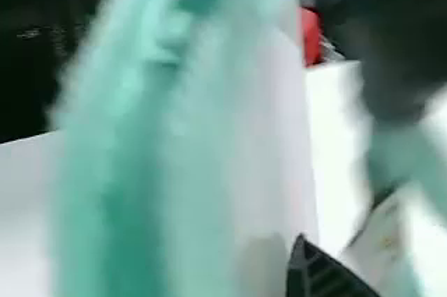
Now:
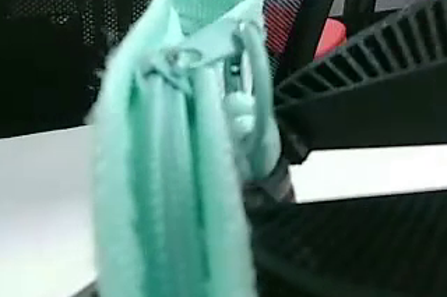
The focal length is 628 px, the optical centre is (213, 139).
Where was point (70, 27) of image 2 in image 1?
[46, 38]
